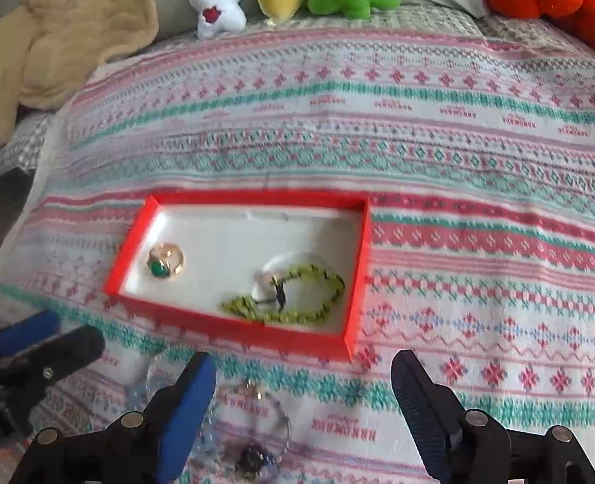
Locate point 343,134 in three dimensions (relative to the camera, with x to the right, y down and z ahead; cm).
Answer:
(4.6, -11.0, 30.7)

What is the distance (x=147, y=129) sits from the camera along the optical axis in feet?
1.35

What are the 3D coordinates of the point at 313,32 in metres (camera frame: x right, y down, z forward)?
(0.022, -0.306, 0.391)

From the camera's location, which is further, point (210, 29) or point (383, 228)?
point (210, 29)

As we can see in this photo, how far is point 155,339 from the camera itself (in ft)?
0.78

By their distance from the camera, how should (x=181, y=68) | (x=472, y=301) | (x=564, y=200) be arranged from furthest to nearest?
(x=181, y=68), (x=564, y=200), (x=472, y=301)

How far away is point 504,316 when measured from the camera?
18.0 centimetres

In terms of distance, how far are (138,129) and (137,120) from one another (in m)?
0.03

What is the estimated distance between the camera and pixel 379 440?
0.16m

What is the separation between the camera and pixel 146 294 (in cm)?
21.9

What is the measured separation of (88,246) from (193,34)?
0.58 m

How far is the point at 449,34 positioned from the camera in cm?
34.3

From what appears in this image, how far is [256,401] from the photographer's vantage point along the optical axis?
0.639 ft

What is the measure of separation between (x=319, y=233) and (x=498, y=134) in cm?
23.3

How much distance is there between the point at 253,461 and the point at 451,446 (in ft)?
0.49

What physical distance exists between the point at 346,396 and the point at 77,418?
238mm

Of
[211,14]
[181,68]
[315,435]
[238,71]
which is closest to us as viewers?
[315,435]

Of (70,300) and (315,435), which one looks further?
(70,300)

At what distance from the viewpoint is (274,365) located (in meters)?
0.20

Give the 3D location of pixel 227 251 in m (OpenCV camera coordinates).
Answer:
(-0.050, 0.006, 0.225)

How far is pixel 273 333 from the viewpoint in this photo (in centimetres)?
17.1

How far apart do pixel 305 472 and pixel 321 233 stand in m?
0.16

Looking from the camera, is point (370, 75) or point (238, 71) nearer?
point (370, 75)
